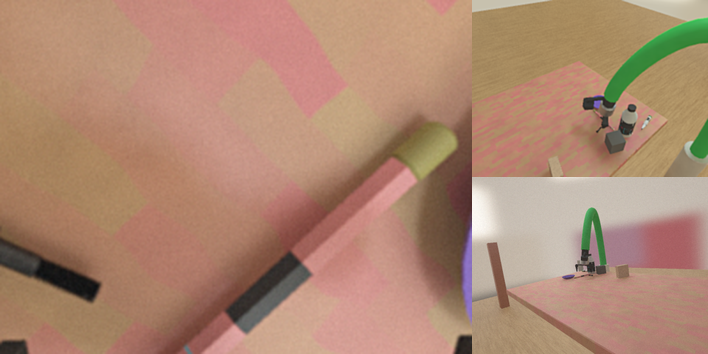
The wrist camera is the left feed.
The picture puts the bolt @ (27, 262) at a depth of 0.10 metres.
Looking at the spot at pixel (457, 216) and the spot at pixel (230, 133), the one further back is the spot at pixel (457, 216).
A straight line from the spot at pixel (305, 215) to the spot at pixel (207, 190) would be 0.03 metres long.
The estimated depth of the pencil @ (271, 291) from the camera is 0.12 metres.
